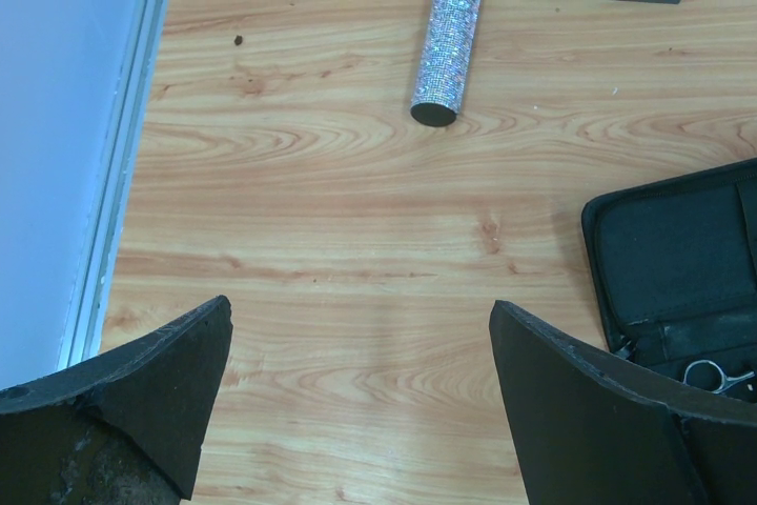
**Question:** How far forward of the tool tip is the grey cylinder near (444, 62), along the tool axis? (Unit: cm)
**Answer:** roughly 26.6 centimetres

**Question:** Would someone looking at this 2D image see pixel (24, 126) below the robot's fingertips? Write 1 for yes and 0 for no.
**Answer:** 0

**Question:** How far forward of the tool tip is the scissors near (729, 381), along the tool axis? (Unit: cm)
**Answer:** roughly 4.1 centimetres

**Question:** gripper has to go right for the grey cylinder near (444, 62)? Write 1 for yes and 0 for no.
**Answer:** 1

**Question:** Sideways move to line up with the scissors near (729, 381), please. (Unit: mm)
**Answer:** right: 238 millimetres

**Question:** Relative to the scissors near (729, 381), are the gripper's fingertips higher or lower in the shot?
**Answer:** higher

